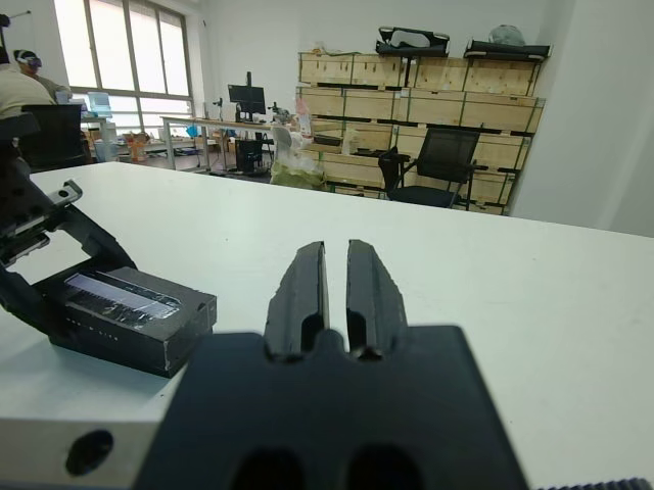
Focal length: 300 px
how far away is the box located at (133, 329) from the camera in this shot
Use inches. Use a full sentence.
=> In camera coordinates, the box located at (133, 329) has a depth of 7.6 in.
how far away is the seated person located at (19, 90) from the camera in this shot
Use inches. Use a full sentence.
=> In camera coordinates, the seated person located at (19, 90) has a depth of 71.2 in.
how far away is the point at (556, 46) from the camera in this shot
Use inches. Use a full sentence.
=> In camera coordinates, the point at (556, 46) has a depth of 84.5 in.
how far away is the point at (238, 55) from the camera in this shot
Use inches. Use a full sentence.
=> In camera coordinates, the point at (238, 55) has a depth of 170.8 in.
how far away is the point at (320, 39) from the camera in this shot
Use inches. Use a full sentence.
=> In camera coordinates, the point at (320, 39) has a depth of 123.6 in.
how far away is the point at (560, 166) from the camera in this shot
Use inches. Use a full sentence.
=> In camera coordinates, the point at (560, 166) has a depth of 85.1 in.
